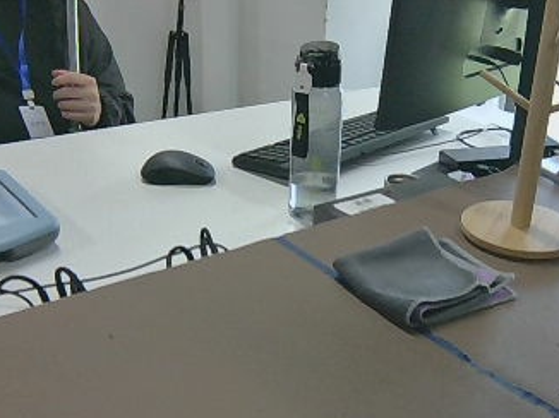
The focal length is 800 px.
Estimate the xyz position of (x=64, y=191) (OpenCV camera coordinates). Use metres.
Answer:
(-0.302, -0.024, 1.178)

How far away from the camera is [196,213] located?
3.685 ft

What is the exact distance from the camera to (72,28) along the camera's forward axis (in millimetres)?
1675

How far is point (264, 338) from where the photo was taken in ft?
2.122

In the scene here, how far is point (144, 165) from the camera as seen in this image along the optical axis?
1.234 meters

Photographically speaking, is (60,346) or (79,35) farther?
(79,35)

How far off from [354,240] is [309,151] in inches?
10.72

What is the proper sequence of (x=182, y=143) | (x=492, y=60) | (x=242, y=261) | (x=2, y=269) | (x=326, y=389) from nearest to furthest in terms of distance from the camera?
(x=326, y=389)
(x=242, y=261)
(x=2, y=269)
(x=492, y=60)
(x=182, y=143)

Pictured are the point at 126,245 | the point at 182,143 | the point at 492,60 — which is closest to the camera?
the point at 126,245

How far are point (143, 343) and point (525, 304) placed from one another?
339mm

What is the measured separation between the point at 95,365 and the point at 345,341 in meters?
0.193

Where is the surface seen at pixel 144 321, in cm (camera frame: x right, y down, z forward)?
(-10.9, 9.2, 66.8)

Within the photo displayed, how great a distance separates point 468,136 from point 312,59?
52.2 cm

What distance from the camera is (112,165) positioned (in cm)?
128.0

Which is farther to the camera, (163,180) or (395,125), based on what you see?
(163,180)

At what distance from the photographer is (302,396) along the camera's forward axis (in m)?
0.577

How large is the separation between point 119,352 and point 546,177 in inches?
24.62

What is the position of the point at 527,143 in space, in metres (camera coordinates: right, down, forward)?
(0.251, -0.068, 0.792)

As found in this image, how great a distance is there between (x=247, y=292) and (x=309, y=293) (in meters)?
0.055

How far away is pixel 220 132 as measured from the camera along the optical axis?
145.3 centimetres

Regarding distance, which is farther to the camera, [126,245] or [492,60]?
[492,60]

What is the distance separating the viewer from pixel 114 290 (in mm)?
715

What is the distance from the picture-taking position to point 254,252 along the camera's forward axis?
79.0cm
